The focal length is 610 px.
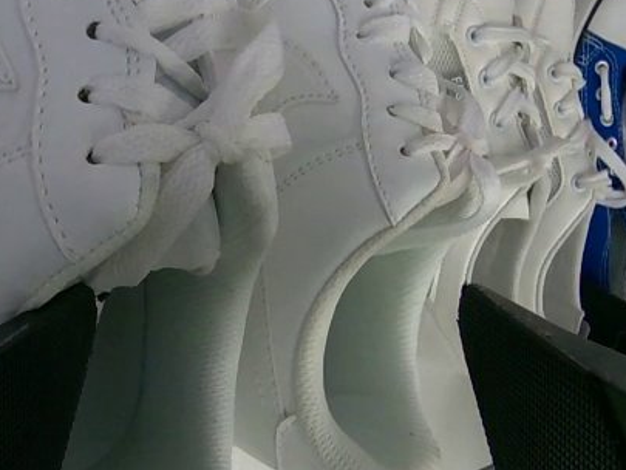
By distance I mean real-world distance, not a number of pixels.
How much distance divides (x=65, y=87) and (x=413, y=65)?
0.098 m

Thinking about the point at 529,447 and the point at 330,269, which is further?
the point at 330,269

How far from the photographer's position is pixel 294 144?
0.566 feet

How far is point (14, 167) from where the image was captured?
0.116 m

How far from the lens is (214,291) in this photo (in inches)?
6.06

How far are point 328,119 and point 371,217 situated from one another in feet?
0.101

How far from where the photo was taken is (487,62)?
10.69 inches

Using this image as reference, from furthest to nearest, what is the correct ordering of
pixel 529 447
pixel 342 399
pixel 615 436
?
1. pixel 342 399
2. pixel 529 447
3. pixel 615 436

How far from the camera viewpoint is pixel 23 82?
118mm

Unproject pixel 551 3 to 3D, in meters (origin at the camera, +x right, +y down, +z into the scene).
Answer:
(0.130, -0.126, 0.333)

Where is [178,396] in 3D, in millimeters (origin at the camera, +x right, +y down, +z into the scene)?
(-37, 44, 164)

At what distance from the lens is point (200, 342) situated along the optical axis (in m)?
0.160

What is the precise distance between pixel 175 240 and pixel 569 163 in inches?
9.96

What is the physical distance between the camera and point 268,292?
0.563 ft

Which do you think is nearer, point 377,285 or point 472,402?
point 377,285

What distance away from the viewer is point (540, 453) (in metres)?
0.103

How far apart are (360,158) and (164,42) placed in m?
0.062

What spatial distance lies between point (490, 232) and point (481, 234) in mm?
32

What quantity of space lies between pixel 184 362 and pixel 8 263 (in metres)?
0.060

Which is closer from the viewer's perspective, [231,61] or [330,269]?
[231,61]

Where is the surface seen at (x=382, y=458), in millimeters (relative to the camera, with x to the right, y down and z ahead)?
(20, 66, 181)

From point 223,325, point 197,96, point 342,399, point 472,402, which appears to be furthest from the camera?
point 472,402

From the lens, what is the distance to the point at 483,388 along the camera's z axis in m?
0.132
